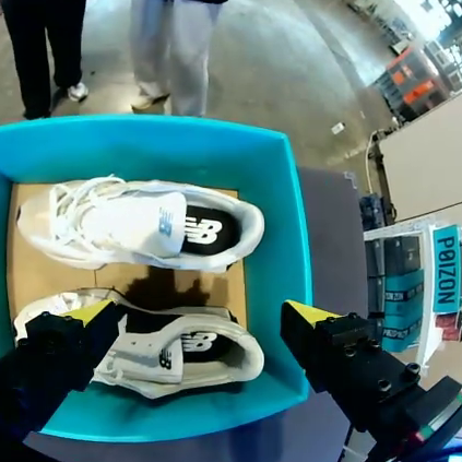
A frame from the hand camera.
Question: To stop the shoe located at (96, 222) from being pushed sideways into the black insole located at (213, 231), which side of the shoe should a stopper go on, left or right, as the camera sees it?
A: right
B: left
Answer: A

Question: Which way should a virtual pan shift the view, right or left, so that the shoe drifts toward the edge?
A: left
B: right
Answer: B

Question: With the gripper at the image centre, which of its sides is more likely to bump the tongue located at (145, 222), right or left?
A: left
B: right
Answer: A

